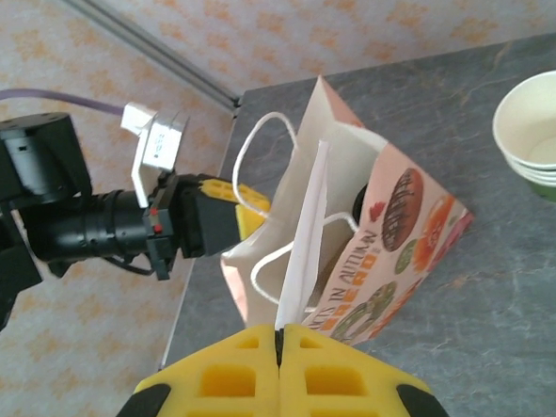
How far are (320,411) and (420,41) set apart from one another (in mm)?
613

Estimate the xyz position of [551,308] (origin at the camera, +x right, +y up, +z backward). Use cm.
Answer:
(29.7, -10.8, -39.3)

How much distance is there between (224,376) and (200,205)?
9.55 inches

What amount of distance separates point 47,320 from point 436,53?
0.820 metres

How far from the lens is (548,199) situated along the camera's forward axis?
402mm

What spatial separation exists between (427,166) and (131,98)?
59.4 cm

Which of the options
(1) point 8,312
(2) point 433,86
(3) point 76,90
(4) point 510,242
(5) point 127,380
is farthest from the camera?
(5) point 127,380

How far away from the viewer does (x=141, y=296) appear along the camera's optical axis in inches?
32.06

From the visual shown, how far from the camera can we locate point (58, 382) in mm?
703

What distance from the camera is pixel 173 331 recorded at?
2.616ft

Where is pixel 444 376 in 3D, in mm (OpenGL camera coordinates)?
(201, -203, -440)

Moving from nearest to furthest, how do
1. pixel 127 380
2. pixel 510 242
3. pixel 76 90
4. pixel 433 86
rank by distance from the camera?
1. pixel 510 242
2. pixel 433 86
3. pixel 76 90
4. pixel 127 380

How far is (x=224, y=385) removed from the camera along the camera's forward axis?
7.3 centimetres

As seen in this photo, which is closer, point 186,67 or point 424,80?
point 424,80

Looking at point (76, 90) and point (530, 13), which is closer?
point (530, 13)

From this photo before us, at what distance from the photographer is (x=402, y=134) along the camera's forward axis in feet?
1.875

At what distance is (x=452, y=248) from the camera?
18.70 inches

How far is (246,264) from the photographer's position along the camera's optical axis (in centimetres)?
33.9

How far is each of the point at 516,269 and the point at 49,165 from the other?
1.597ft

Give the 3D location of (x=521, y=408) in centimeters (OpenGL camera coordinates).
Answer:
(25.8, -21.1, -38.6)

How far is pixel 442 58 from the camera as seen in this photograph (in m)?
0.562

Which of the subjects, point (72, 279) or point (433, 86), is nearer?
point (433, 86)

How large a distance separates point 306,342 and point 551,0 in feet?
1.797
